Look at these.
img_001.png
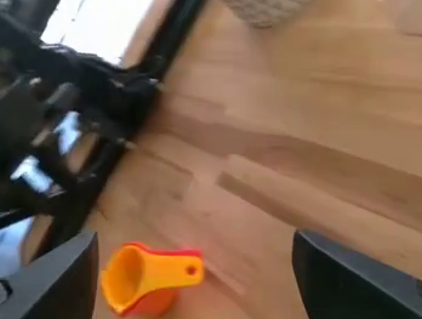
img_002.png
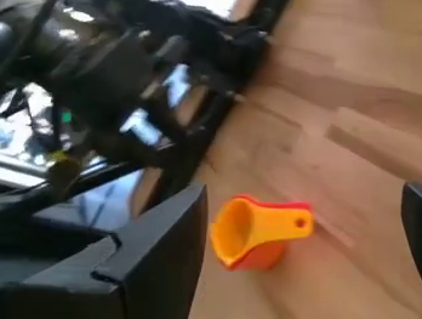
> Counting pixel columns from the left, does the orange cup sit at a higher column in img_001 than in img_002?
no
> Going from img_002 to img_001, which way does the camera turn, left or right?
right
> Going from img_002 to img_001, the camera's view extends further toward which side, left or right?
right
